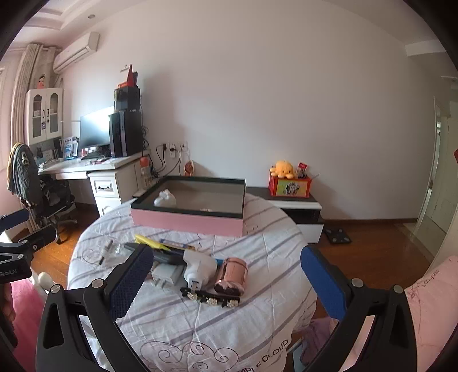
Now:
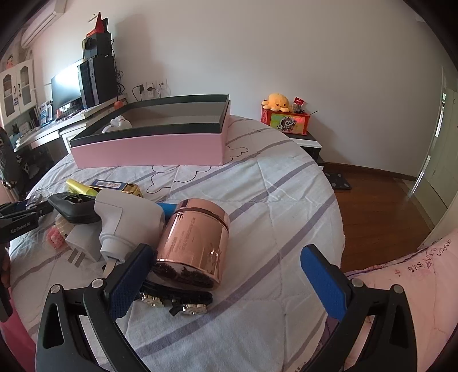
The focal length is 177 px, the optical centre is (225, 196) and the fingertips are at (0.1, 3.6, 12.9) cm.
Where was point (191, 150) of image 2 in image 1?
[223, 227]
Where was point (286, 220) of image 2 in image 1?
[276, 268]
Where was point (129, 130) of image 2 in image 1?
[181, 209]
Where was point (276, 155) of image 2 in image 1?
[275, 230]
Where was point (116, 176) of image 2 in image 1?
[173, 237]
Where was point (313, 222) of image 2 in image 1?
[290, 269]
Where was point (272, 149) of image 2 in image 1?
[273, 225]
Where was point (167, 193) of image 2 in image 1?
[211, 252]
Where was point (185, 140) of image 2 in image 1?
[221, 221]
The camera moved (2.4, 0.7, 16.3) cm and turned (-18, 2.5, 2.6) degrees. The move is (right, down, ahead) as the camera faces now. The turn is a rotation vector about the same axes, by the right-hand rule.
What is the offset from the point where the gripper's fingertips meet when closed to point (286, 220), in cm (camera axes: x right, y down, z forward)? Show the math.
In image 1: (276, 268)
Lens distortion: too large to triangulate
Depth ≈ 15.7 cm
Right of the camera ≈ 5.7 cm
Down from the camera ≈ 2.3 cm
From the fingertips = (right, down, depth) - fingertips = (5.7, 2.3, 15.7) - (0.1, 3.6, 12.9) = (5.6, -1.3, 2.8) cm
Between the fingers? no
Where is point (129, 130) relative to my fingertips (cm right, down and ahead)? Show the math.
In image 1: (181, 209)
Lens distortion: too large to triangulate
Depth ≈ 20.6 cm
Right of the camera ≈ -13.2 cm
Down from the camera ≈ -9.0 cm
From the fingertips = (right, down, depth) - fingertips = (-13.2, -9.0, 20.6) - (0.1, 3.6, 12.9) = (-13.3, -12.6, 7.7) cm
Between the fingers? no
